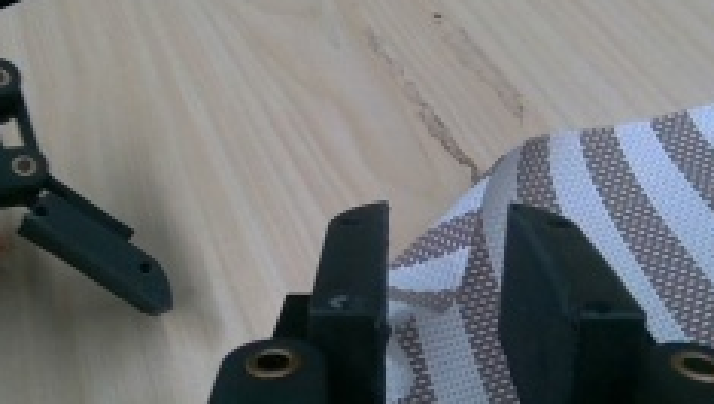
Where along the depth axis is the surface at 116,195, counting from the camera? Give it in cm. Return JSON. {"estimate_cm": 21.3}
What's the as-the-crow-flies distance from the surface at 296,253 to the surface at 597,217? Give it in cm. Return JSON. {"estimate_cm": 8.2}
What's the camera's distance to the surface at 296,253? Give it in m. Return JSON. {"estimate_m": 0.186}
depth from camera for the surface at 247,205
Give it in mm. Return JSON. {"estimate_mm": 200}
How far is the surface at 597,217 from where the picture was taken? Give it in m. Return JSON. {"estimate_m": 0.172}
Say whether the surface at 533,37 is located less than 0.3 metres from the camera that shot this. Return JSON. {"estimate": true}
